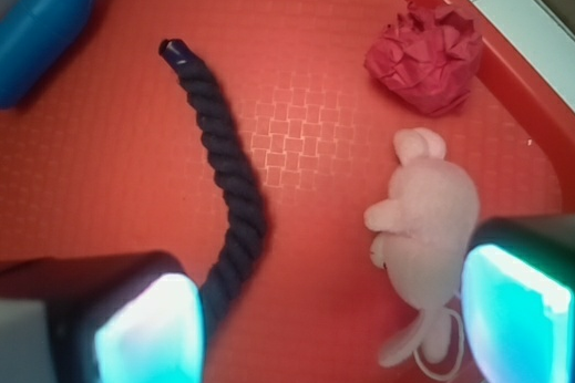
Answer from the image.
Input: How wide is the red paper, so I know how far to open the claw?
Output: 1.5 inches
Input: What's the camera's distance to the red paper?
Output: 5.6 inches
